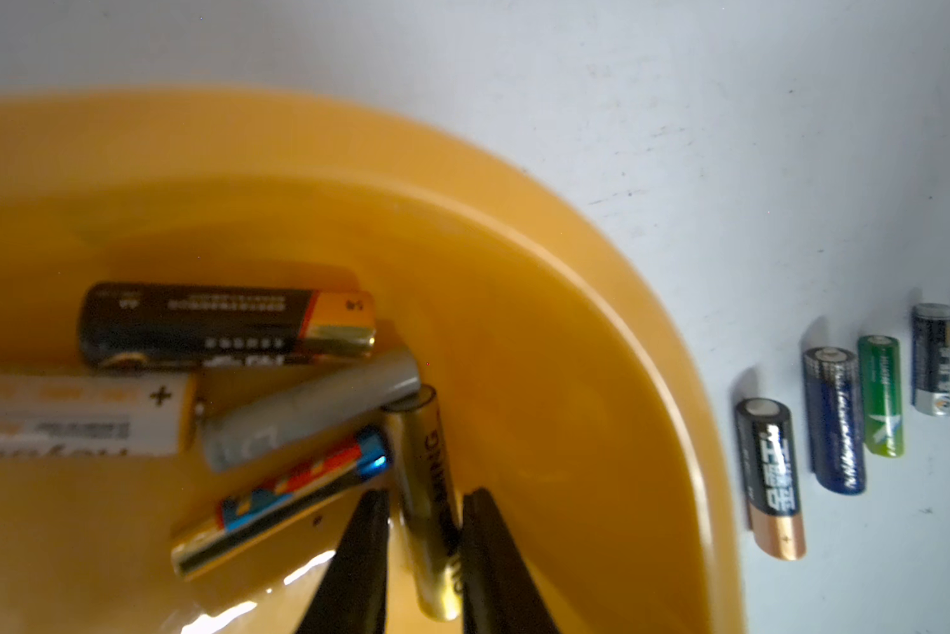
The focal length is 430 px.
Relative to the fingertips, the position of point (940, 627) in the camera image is lower.
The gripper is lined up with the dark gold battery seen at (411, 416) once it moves 0.4 cm to the left and 2.1 cm up.
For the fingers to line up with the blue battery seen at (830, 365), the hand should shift 13.7 cm to the right.
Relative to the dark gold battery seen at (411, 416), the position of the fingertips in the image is lower.
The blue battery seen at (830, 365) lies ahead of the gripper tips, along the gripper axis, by 5.3 cm.
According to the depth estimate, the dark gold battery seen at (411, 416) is 9.0 cm from the camera.
